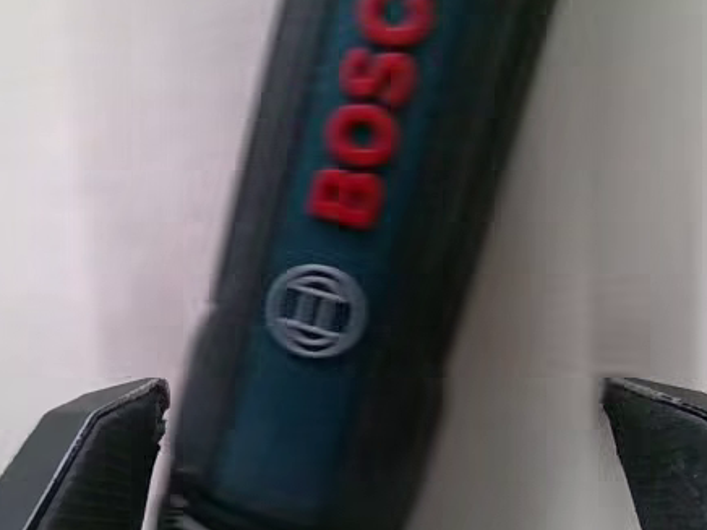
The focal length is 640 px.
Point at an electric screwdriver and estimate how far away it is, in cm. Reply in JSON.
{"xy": [341, 287], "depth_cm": 7.6}
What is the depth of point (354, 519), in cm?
8.4
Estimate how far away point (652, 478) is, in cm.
8.6
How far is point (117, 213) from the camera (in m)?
0.105
